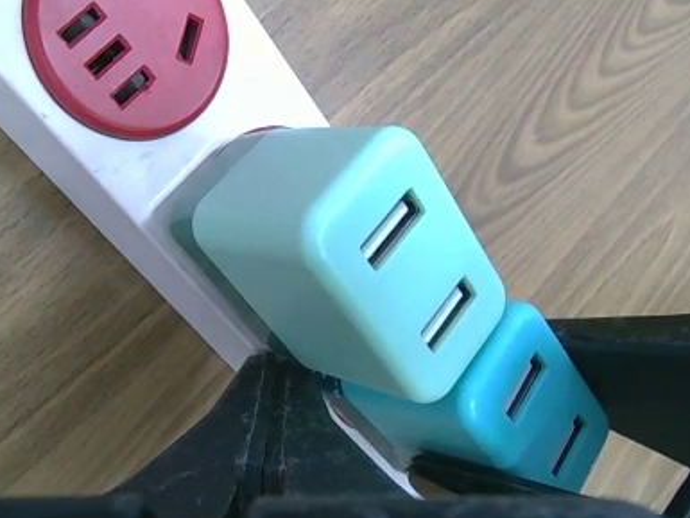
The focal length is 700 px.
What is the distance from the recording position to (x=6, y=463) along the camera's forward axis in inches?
5.62

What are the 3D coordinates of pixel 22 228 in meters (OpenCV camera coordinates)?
(-0.066, -0.006, 0.141)

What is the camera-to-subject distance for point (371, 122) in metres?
0.193

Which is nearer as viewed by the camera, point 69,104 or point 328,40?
point 69,104

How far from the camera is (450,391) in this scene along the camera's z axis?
0.112m

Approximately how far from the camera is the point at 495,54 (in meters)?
0.219

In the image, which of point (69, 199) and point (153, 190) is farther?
point (69, 199)

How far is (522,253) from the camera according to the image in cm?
23.6

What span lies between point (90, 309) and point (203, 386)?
0.035m

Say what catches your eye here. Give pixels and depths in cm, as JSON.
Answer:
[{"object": "mint plug", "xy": [346, 259], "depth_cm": 9.5}, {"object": "teal plug", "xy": [517, 402], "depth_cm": 11.9}]

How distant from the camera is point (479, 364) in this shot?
0.113 m

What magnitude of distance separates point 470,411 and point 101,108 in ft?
0.248

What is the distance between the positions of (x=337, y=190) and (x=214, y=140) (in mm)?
40

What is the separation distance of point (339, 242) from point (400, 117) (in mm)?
112

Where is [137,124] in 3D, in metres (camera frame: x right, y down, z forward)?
(-0.034, -0.022, 0.113)

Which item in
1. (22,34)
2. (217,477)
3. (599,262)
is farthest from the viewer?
(599,262)

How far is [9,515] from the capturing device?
3.3 cm

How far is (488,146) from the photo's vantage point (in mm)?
221
